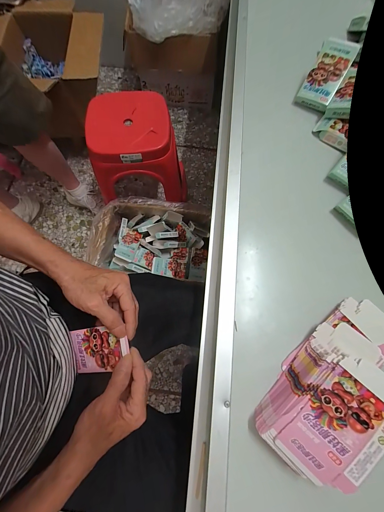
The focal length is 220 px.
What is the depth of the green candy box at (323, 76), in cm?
43.5
